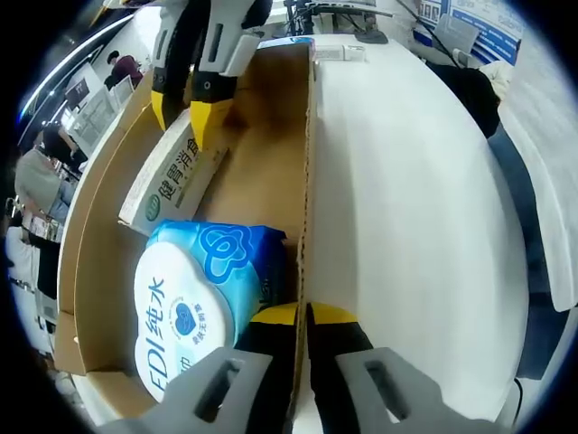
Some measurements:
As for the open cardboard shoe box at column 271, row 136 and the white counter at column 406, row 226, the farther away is the open cardboard shoe box.
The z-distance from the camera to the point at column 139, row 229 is 99 mm.
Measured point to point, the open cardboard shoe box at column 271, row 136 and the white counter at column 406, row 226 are 160 mm apart.
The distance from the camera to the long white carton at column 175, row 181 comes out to 124 mm.
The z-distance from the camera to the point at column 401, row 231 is 136 mm.
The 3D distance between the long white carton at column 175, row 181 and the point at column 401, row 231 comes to 183 mm.
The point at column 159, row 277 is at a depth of 79 mm.
